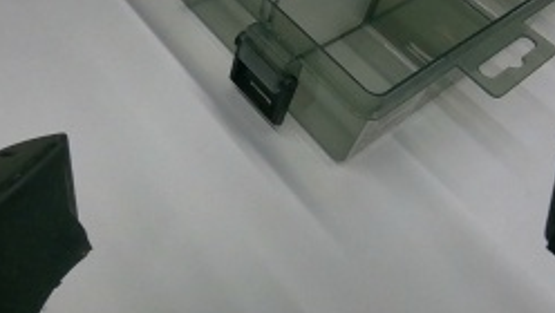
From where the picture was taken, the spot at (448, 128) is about 7.6 inches away.
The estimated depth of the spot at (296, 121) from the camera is 7.1 inches.
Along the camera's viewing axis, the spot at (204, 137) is 6.8 inches out.
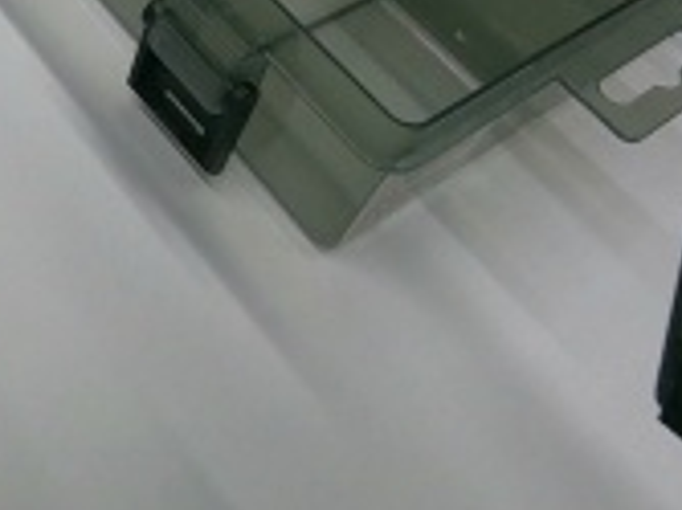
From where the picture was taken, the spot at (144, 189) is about 6.6 inches away.
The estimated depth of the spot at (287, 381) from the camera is 6.3 inches.
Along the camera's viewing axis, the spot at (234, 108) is 6.1 inches out.
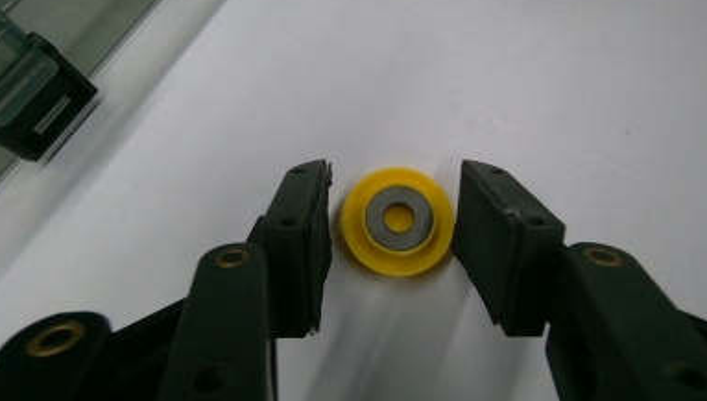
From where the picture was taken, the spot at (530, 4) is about 5.4 inches away.
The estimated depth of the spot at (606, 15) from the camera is 5.3 inches.
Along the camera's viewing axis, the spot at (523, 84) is 5.0 inches out.
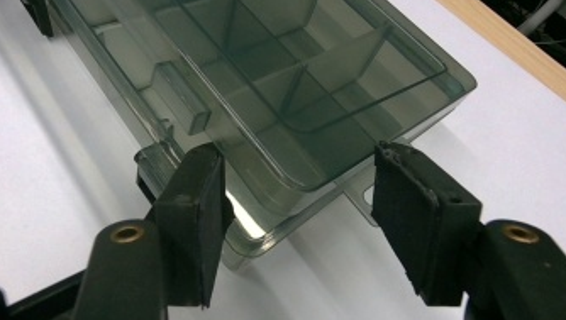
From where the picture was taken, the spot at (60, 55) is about 6.7 inches away.
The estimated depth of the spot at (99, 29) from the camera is 4.7 inches.
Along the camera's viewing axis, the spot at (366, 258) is 6.3 inches out.
